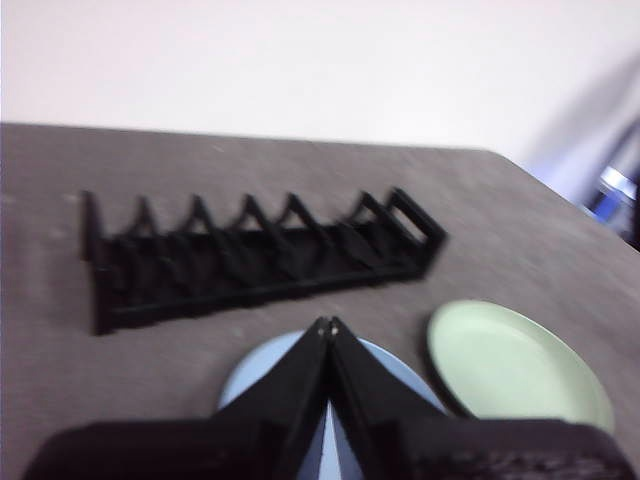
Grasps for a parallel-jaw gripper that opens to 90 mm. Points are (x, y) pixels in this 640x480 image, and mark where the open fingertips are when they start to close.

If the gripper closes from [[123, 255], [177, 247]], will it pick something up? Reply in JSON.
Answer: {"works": false, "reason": "blocked"}

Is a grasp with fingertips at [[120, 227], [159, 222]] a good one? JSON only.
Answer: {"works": true}

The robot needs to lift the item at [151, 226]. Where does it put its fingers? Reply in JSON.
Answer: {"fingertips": [[116, 234], [170, 230]]}

